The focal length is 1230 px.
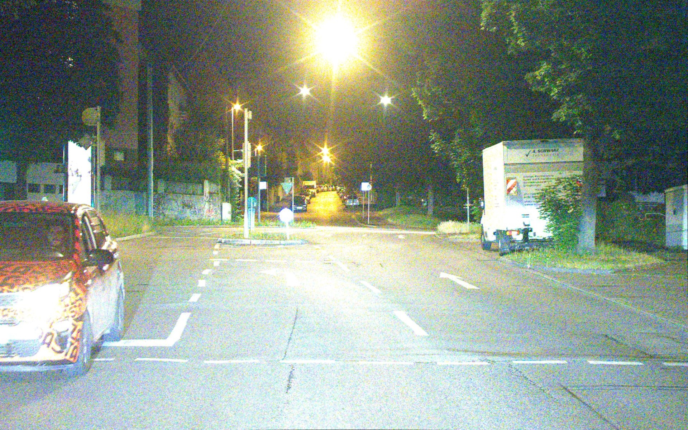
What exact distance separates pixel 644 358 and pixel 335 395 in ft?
13.2

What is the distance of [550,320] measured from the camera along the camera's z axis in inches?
628

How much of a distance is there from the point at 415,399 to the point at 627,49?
2356cm

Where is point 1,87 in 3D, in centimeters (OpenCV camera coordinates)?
(-1349, -487, 4877)

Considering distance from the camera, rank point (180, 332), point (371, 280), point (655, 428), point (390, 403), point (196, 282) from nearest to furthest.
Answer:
point (655, 428), point (390, 403), point (180, 332), point (196, 282), point (371, 280)

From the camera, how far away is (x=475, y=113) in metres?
44.8

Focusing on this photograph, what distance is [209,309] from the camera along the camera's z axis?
55.1 feet

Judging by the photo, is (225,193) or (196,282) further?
(225,193)

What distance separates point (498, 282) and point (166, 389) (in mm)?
14322

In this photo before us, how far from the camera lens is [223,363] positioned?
37.5 feet

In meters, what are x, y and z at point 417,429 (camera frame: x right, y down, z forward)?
(0.51, 1.46, 8.24)

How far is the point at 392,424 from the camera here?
334 inches

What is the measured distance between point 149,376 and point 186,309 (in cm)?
615

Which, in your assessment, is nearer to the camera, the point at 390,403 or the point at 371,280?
the point at 390,403

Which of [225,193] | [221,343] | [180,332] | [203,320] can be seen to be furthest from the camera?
[225,193]

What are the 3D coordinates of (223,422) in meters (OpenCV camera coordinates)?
(-0.82, 1.45, 8.49)

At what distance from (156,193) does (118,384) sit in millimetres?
59683

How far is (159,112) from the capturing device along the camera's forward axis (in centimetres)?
6877

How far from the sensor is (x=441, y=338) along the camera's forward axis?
44.2ft

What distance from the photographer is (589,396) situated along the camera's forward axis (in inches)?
380

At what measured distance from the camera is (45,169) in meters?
63.0

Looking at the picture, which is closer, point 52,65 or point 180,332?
point 180,332

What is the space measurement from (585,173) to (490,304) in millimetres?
14215
